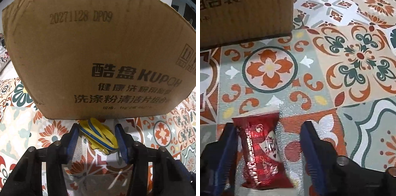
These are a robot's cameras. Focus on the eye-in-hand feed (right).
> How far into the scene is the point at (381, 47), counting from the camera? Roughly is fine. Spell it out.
eighteen centimetres
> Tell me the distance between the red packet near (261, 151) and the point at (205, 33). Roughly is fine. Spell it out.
twelve centimetres
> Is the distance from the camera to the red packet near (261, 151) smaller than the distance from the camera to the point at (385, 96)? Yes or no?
yes
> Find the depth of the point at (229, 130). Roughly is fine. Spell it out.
eleven centimetres
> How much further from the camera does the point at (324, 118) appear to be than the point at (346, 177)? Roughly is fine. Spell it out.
six centimetres
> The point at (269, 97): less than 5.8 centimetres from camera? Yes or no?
no
